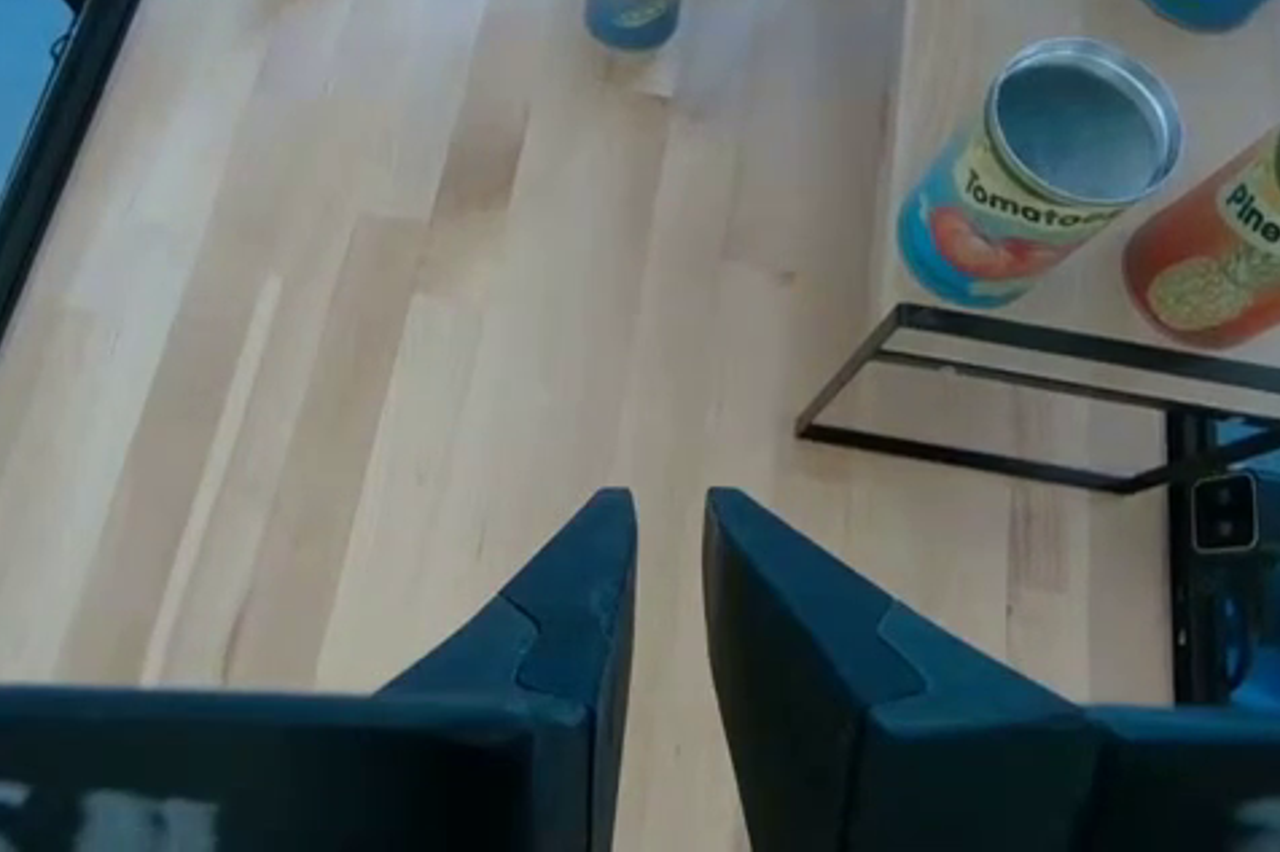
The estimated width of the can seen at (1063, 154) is 5.9 cm.
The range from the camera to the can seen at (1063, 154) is 30.9 cm.
